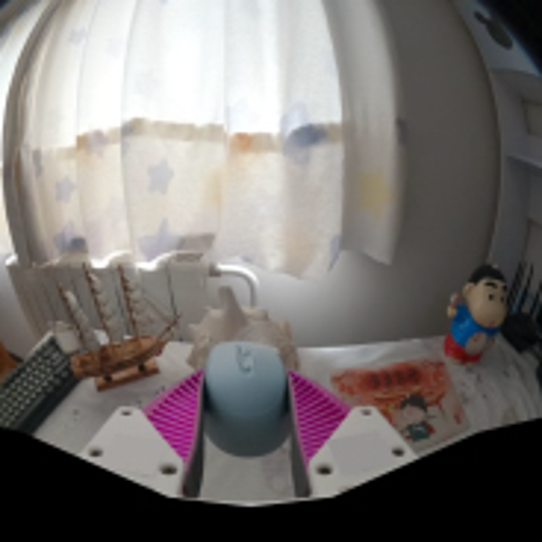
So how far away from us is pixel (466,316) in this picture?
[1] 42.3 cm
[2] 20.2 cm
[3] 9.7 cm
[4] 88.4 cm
1
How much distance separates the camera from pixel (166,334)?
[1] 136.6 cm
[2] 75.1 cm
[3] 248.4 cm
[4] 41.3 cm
4
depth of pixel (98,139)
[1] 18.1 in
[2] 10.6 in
1
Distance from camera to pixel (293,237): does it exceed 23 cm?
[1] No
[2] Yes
2
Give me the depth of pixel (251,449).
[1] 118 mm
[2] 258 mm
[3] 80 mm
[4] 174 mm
1
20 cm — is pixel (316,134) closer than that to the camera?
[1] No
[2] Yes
1
